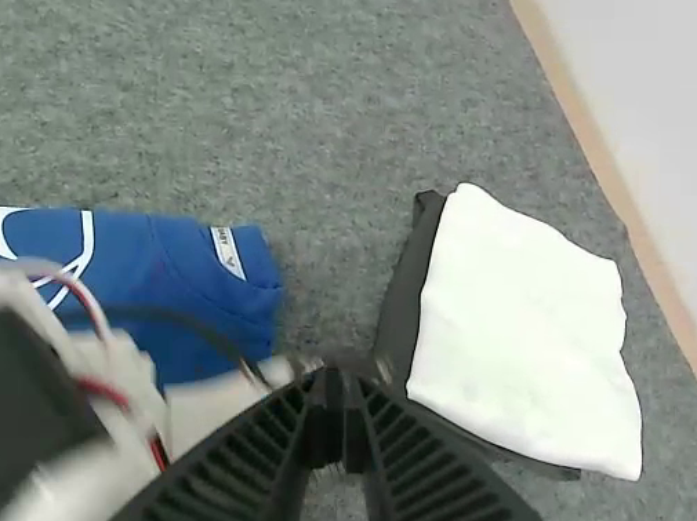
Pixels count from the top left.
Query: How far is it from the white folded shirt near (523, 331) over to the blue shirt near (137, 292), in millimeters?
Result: About 227mm apart.
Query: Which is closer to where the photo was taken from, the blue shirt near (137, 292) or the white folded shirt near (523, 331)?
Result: The blue shirt is in front.
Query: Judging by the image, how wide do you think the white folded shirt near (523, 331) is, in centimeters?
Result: Somewhere near 13.8cm.
